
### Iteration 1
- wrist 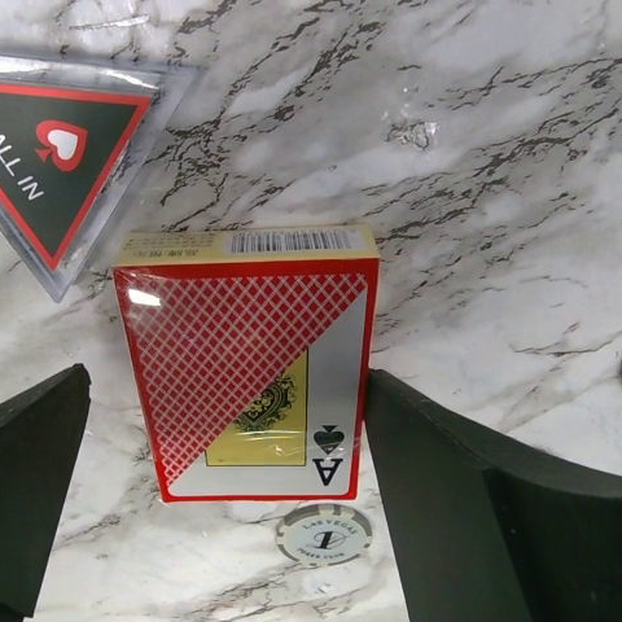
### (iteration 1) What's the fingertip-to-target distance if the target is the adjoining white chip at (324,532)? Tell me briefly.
101 millimetres away.


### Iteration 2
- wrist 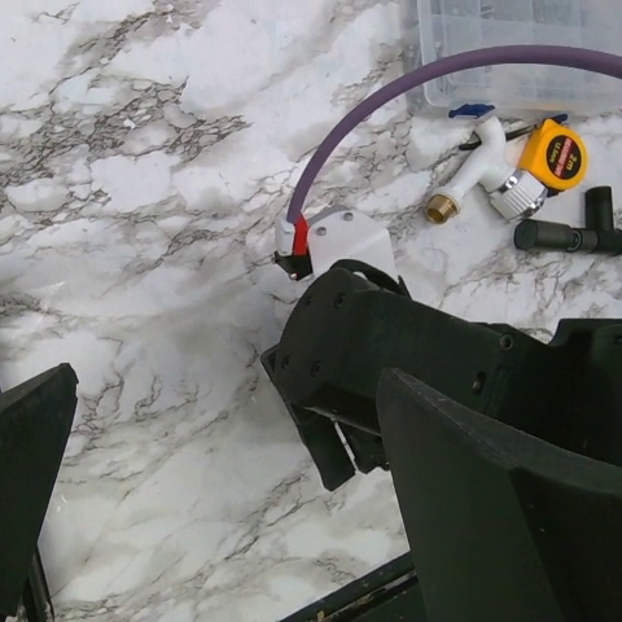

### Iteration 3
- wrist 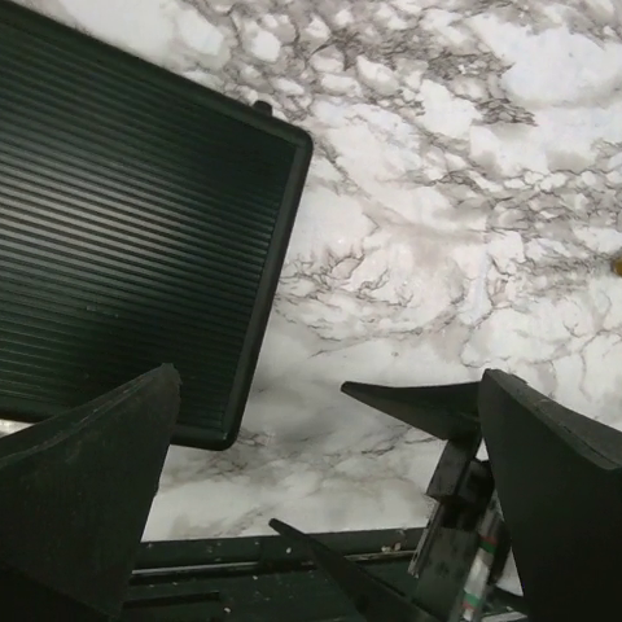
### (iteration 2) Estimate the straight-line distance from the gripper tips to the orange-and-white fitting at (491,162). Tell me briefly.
Around 378 millimetres, I'd say.

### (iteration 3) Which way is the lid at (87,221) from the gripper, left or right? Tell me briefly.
Left, judging by the image.

